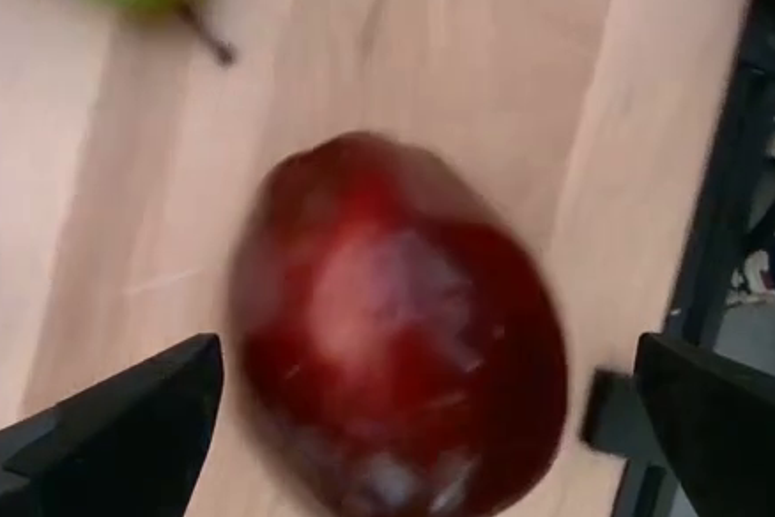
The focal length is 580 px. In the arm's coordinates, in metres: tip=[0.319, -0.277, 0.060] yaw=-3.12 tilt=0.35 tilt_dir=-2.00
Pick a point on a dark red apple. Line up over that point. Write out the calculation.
Dark red apple: at (395, 323)
Spot straight below the gripper: (427, 363)
Error right in the image ≈ -0.007 m
Error up in the image ≈ 0.009 m
Image right, in the arm's axes = (cos(yaw), sin(yaw)) = (cos(-3.12), sin(-3.12)) = (-1.000, -0.022)
Image up, in the arm's axes = (-sin(yaw), cos(yaw)) = (0.022, -1.000)
Move = error right × image right + error up × image up = -0.007 × (-1.000, -0.022) + 0.009 × (0.022, -1.000) = (0.007, -0.009) m
Goal = tip + move = (0.319, -0.277) + (0.007, -0.009) = (0.326, -0.286) m
Distance to move = √(0.007² + (-0.009)²) = 0.011 m
Lined up before the move (within 0.02 m)? 0.011 < 0.02, so yes
